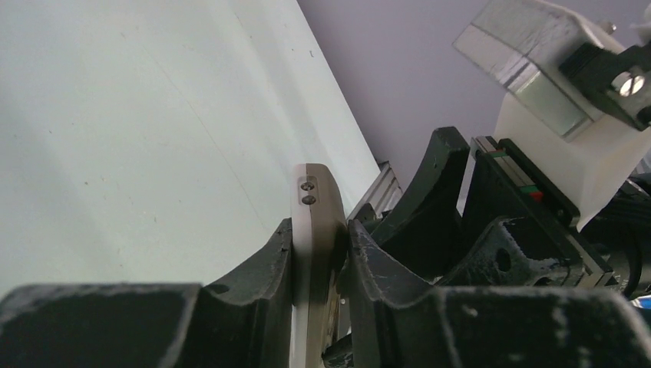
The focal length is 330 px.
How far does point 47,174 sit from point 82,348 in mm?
312

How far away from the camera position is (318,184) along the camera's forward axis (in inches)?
5.11

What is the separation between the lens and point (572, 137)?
0.354ft

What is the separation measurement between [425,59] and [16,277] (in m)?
0.740

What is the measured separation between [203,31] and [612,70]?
0.487m

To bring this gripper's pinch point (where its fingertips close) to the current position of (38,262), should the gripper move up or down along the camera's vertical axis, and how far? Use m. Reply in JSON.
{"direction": "down", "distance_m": 0.039}

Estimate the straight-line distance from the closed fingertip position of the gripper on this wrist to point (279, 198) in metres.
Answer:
0.344

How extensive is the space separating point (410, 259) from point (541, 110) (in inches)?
4.20

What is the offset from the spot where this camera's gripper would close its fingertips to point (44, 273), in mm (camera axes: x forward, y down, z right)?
(95, 47, -210)

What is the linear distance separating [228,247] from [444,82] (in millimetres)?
589

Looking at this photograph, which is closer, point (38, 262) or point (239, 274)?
point (239, 274)

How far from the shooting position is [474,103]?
2.365 feet

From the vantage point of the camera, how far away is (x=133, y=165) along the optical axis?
323mm

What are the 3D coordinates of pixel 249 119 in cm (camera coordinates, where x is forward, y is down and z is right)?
(48.3, -9.4, -11.5)

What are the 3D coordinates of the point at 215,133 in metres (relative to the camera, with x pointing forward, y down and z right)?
(0.422, -0.065, -0.145)

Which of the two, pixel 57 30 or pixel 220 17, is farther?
pixel 220 17

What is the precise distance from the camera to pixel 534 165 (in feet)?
0.425

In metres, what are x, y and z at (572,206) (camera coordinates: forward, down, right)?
(0.113, 0.008, 0.084)

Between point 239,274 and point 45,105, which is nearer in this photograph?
point 239,274

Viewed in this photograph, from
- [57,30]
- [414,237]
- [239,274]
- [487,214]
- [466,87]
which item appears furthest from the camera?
[466,87]

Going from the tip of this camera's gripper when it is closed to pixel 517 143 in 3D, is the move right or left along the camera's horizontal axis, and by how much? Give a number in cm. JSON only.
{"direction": "right", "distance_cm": 8.2}

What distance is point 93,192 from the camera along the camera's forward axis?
286 millimetres

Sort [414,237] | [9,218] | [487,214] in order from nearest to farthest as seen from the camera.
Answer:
[487,214] → [414,237] → [9,218]

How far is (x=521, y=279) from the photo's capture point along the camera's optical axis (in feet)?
0.344

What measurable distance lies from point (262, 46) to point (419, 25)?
35.3 centimetres

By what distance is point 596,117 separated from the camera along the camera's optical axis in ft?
0.328

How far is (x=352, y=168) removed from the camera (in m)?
0.701
